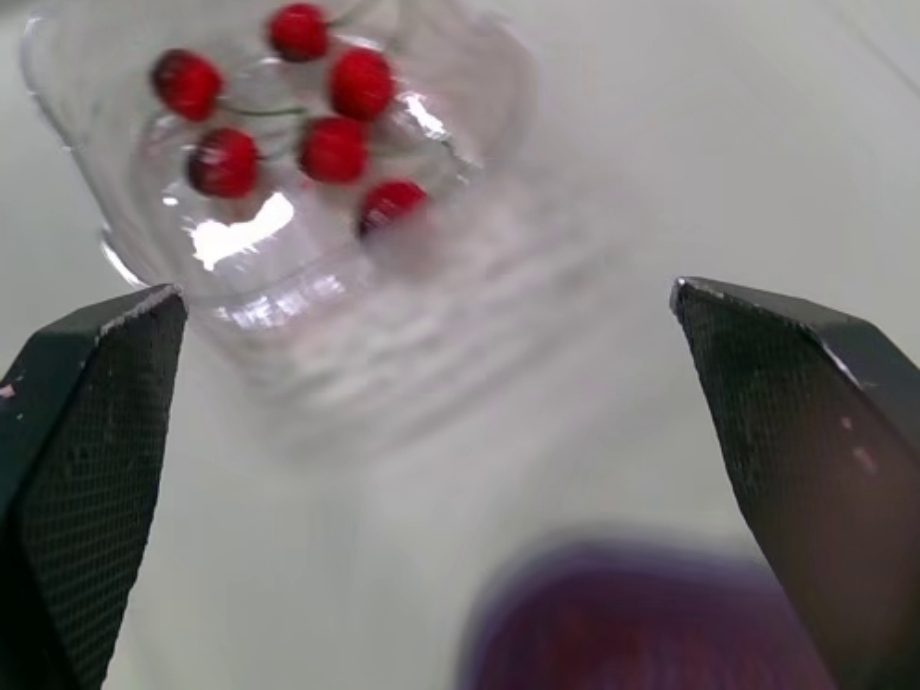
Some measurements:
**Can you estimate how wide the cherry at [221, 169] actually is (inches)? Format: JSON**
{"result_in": 1.1}

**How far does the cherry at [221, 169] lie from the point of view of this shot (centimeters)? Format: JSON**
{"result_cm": 28.8}

